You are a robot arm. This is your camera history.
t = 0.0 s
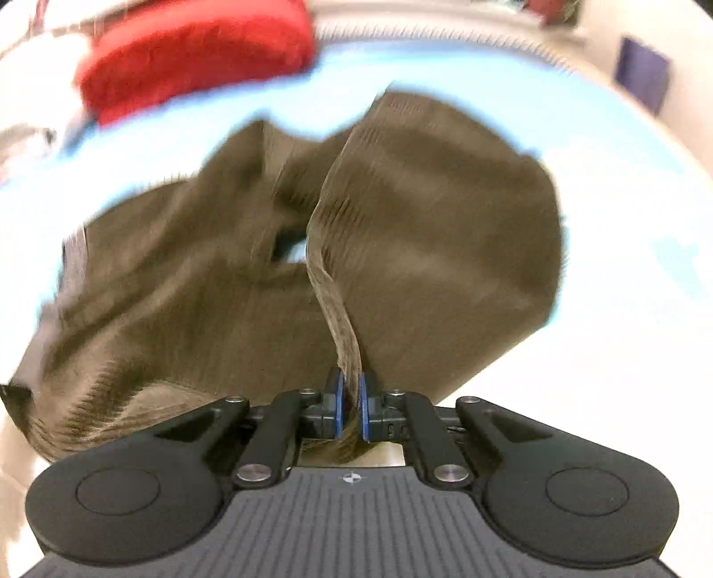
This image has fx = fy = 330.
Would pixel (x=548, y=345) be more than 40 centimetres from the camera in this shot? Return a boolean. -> False
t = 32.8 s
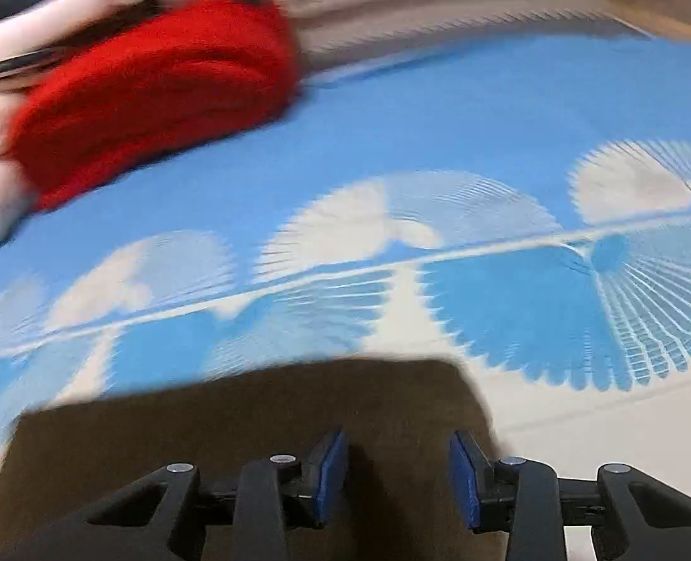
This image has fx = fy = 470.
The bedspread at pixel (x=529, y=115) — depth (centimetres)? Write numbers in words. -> Fifty-five centimetres
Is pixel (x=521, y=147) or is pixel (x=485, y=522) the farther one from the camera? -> Pixel (x=521, y=147)
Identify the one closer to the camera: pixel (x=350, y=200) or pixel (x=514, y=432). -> Pixel (x=514, y=432)
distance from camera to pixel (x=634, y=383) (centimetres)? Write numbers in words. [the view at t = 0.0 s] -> Twenty-one centimetres
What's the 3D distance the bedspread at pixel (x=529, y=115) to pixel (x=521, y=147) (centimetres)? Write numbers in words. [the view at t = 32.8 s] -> Ten centimetres
